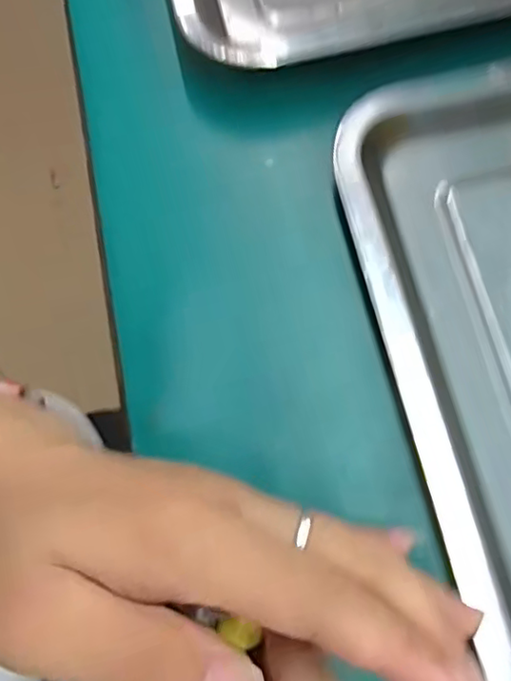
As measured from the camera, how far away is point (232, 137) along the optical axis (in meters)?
0.334

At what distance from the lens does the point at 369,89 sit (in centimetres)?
28.9

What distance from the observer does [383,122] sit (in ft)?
0.936

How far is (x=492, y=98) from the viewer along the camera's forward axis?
28.7 cm

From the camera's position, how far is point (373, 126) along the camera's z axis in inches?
11.21

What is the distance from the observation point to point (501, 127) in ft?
0.949

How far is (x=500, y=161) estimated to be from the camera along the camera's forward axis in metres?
0.290

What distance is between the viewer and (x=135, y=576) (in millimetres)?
166
